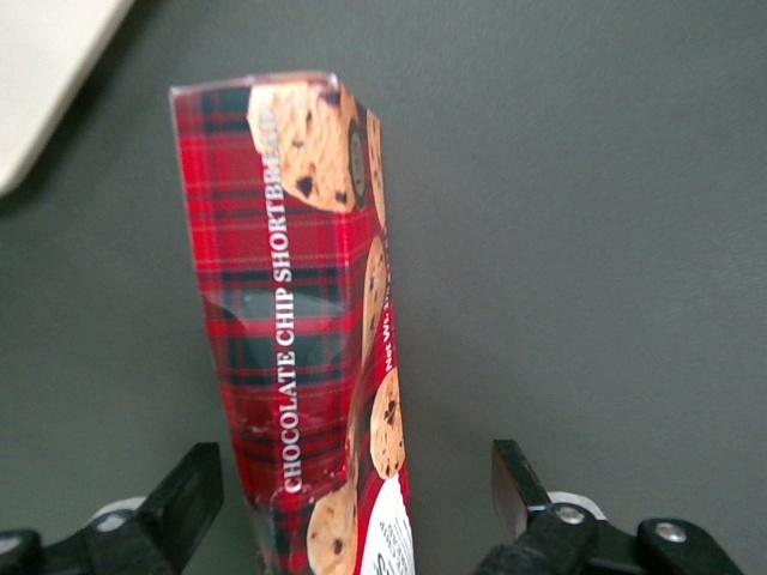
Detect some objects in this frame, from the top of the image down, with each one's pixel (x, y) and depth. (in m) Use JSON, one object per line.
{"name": "white plastic object", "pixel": [48, 48], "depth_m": 0.179}
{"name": "red plaid cookie box", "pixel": [283, 182], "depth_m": 0.107}

